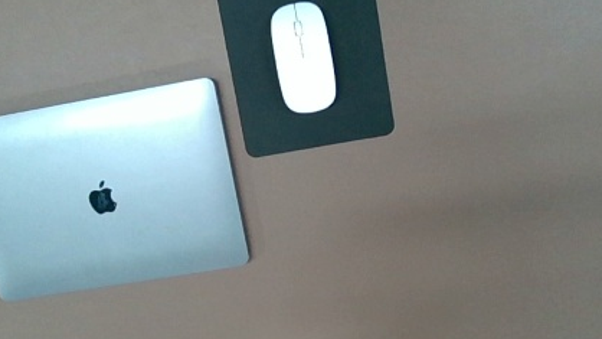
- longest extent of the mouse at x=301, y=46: 11.1 cm
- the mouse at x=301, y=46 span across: 5.8 cm
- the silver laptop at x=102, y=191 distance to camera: 62.4 cm
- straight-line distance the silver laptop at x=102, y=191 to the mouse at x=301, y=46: 27.1 cm
